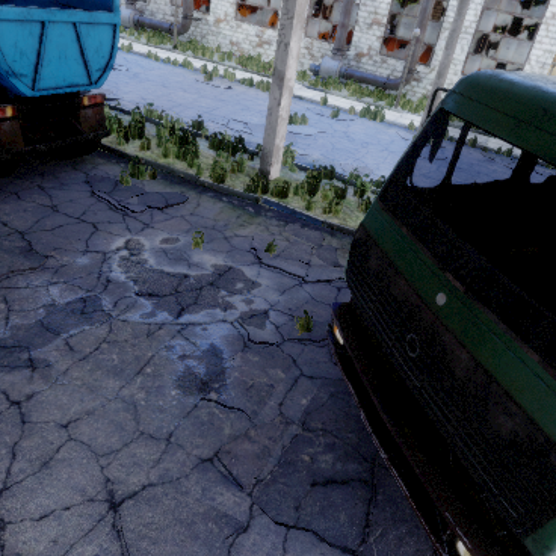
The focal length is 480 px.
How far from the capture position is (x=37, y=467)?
14.2 feet

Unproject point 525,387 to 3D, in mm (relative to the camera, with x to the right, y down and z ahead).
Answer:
(1366, 608, 2598)

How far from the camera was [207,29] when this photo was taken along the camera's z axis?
1181 inches

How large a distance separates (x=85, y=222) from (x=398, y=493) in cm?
657

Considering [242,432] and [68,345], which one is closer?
[242,432]

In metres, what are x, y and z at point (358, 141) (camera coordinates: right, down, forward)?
(2.79, -4.66, 16.61)

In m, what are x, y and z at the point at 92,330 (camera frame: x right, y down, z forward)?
(-2.27, 0.65, 6.04)

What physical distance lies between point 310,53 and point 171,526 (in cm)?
2833

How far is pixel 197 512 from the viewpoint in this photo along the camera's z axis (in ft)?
13.6

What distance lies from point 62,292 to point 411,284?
4920 millimetres

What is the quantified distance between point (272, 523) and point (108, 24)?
910 cm

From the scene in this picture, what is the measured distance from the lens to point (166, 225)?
879 centimetres

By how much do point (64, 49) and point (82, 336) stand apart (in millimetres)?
5531

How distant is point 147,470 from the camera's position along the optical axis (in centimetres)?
446

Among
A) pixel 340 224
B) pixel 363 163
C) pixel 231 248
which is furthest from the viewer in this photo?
pixel 363 163

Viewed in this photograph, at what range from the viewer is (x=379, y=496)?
454 cm

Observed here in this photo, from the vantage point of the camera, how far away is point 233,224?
930 cm

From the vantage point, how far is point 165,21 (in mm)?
29888

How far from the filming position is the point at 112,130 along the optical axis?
41.5 feet

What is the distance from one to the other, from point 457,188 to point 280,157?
765cm

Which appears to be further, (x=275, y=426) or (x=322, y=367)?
(x=322, y=367)

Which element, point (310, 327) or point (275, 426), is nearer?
point (275, 426)

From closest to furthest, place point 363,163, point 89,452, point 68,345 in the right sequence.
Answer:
point 89,452, point 68,345, point 363,163
